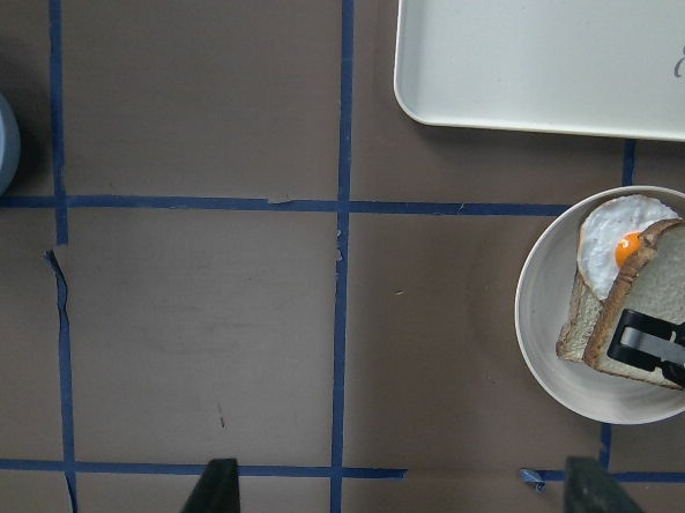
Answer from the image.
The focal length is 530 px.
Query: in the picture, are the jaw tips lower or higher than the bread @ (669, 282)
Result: Lower.
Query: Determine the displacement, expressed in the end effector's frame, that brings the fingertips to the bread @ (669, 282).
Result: 9.4 in right, 1.0 in up, 10.7 in forward.
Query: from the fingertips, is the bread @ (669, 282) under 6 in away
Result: No.
